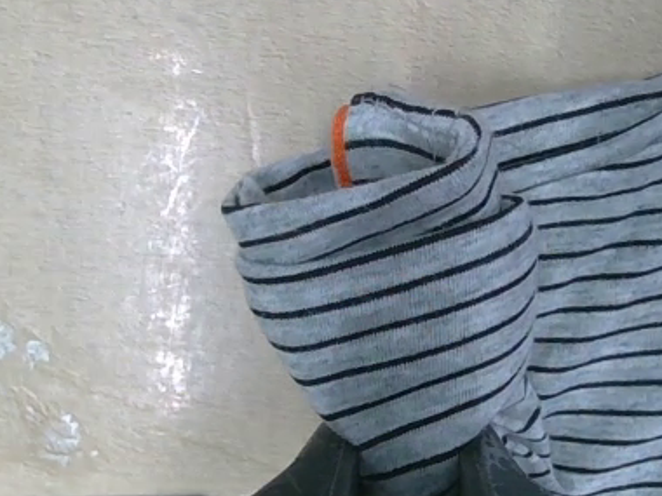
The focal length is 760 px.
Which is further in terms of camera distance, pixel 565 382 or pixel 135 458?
pixel 135 458

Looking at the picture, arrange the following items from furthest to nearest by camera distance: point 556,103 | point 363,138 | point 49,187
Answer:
1. point 49,187
2. point 556,103
3. point 363,138

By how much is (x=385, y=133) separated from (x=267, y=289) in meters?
0.03

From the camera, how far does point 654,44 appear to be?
0.470ft

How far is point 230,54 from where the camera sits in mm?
155

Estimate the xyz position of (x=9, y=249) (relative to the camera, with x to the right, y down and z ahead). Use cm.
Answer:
(-6.8, 0.0, 17.0)

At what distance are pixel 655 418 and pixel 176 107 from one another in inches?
4.56

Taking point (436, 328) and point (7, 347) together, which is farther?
point (7, 347)

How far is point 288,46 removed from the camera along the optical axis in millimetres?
153

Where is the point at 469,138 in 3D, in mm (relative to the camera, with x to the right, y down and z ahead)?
(21, -16, 111)

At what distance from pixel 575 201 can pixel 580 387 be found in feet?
0.12

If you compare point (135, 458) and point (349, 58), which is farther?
point (135, 458)

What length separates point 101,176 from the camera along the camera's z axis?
16.4 cm

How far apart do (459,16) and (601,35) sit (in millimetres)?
29

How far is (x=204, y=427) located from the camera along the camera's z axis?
0.569 feet

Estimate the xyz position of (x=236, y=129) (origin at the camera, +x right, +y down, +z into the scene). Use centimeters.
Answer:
(-1.9, -2.4, 15.8)

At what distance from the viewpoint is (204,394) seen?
0.563 feet

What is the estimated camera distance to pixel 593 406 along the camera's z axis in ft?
0.48

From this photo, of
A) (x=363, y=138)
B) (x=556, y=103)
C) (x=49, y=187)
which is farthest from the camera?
(x=49, y=187)

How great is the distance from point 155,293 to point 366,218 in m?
0.07

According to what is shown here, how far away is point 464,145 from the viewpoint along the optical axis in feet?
0.36

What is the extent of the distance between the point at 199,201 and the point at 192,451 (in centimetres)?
5.7

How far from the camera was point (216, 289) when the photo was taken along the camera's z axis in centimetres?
16.6
